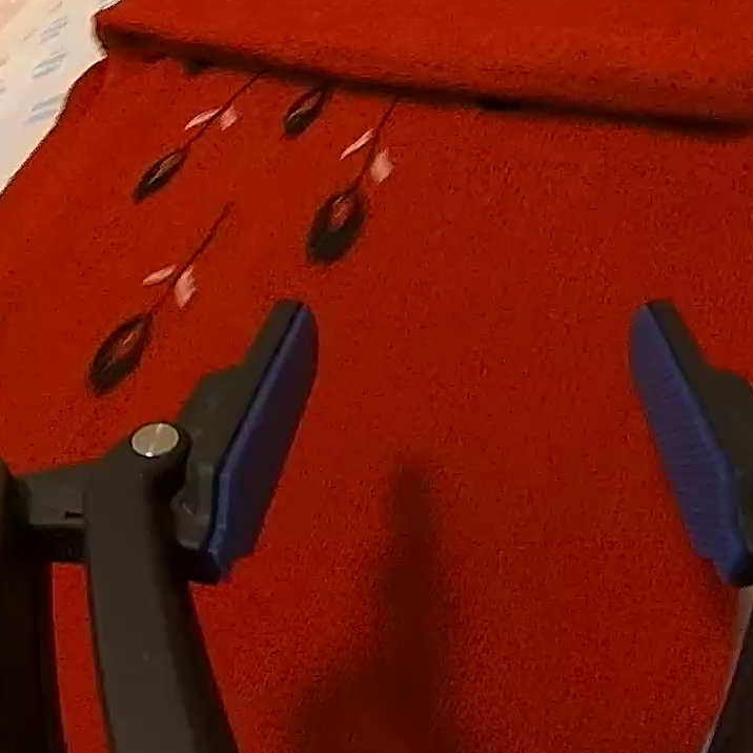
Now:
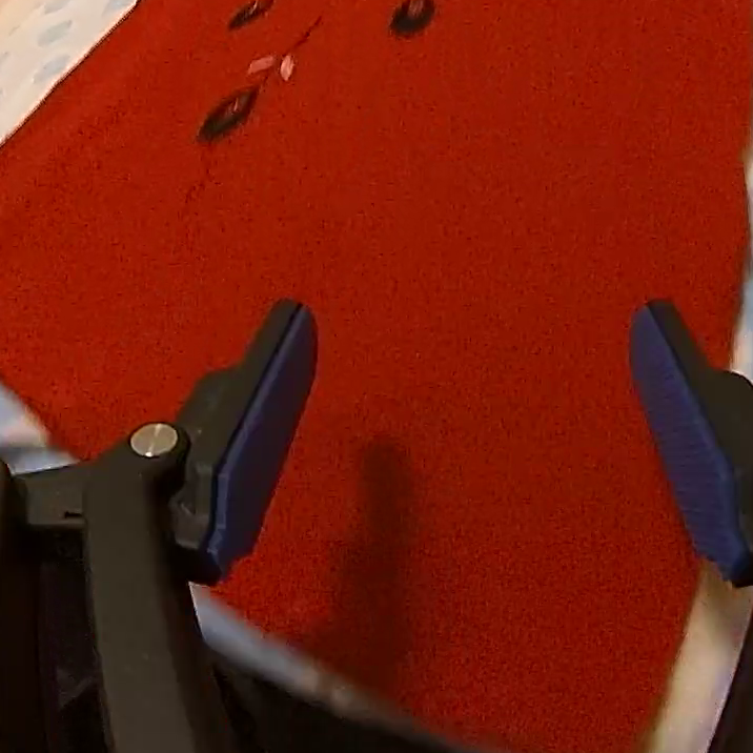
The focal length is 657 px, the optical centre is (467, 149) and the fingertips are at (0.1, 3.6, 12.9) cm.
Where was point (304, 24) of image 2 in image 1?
[214, 209]
